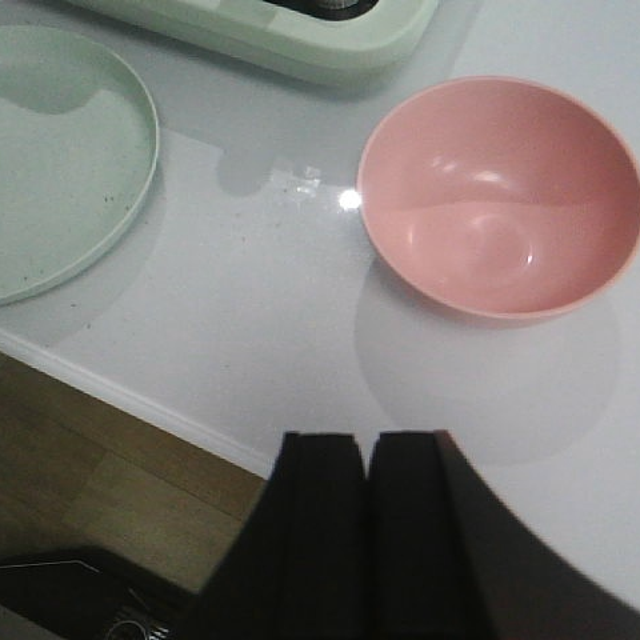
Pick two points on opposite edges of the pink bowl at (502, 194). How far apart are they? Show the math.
Physical size ≈ 13.2 cm
Opposite edges: (365, 152), (638, 243)
Size in the image = √((638 − 365)² + (243 − 152)²) = 288 px
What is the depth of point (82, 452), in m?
1.11
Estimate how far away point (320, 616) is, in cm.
7.1
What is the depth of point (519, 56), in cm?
42.1
